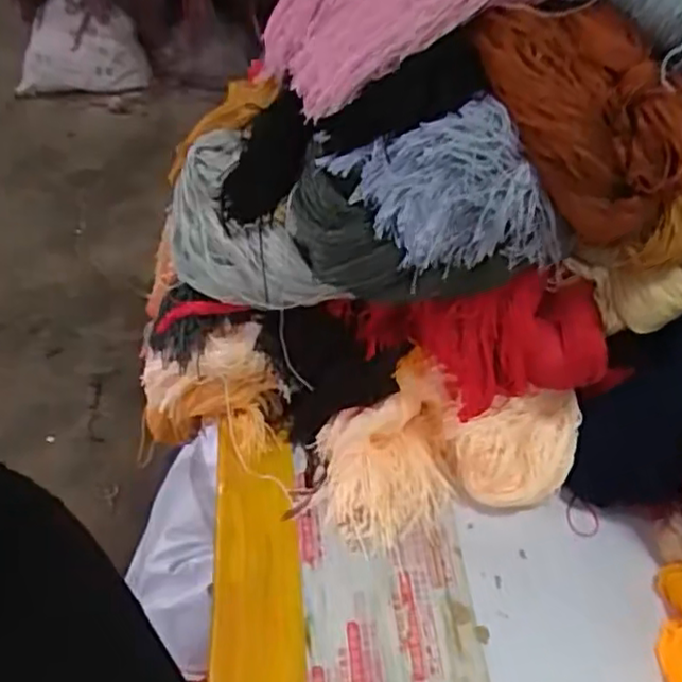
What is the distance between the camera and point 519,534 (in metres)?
0.59

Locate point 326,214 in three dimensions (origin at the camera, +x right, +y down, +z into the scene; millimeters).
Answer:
(-10, -86, 502)

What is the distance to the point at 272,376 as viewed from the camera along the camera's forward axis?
61.7 centimetres

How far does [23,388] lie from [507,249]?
1429 millimetres

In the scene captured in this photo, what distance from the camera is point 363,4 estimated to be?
1.655 ft

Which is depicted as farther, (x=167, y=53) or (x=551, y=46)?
(x=167, y=53)

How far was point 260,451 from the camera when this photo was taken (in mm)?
621

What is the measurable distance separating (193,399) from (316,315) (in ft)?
0.45

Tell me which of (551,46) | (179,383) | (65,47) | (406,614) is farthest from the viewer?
(65,47)

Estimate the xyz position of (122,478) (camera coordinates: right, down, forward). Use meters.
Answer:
(-0.394, 0.249, 1.318)

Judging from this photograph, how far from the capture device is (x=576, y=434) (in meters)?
0.61

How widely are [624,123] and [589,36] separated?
0.07 metres

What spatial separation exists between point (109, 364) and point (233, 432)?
107.4 centimetres

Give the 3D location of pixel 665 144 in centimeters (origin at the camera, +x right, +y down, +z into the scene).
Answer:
(20.6, -12.5, 47.1)

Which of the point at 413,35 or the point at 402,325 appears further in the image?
the point at 402,325

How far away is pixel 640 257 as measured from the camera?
52.0cm

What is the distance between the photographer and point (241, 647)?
0.51 m

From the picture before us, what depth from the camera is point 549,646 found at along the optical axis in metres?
0.52

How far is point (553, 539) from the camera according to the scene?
0.59m

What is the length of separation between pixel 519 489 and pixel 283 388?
21.0 centimetres

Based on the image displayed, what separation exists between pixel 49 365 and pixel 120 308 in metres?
0.22

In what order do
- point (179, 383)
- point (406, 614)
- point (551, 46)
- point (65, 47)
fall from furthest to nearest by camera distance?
point (65, 47) > point (179, 383) > point (406, 614) > point (551, 46)
